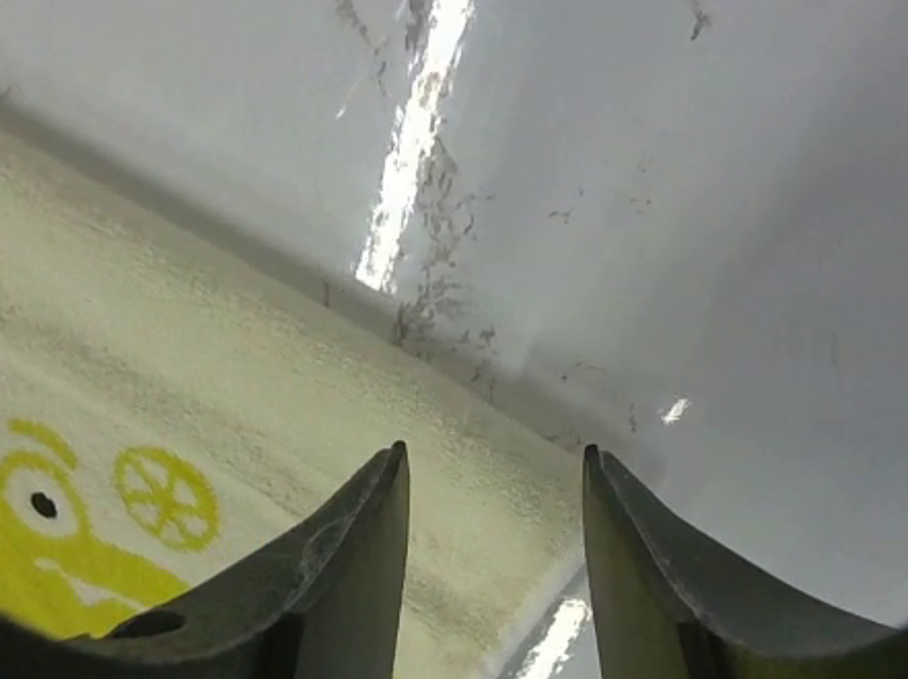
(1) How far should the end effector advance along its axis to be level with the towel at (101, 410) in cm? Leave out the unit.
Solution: 5.0
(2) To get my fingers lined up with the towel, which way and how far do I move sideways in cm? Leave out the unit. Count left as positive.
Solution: 10.6
